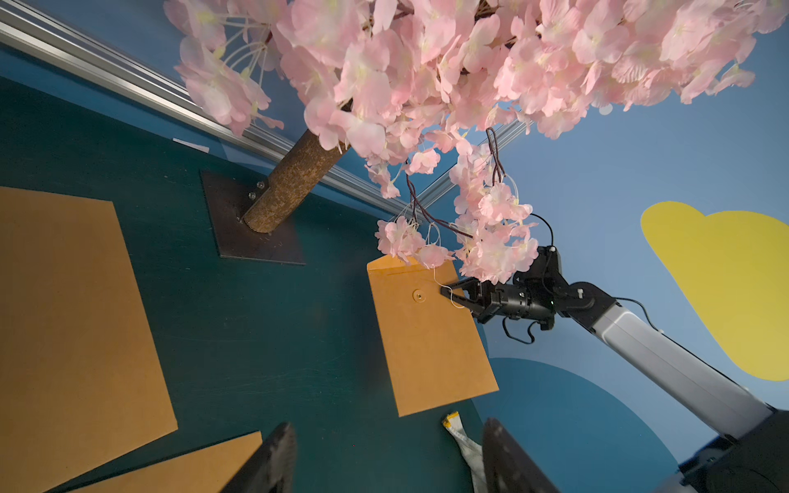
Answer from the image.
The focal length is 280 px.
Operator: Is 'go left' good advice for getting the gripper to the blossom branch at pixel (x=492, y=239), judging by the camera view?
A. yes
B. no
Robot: B
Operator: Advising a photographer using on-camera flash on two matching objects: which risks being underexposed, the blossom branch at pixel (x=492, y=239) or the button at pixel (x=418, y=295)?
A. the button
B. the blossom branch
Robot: A
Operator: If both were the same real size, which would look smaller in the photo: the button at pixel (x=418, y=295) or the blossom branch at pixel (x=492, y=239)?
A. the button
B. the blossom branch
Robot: A
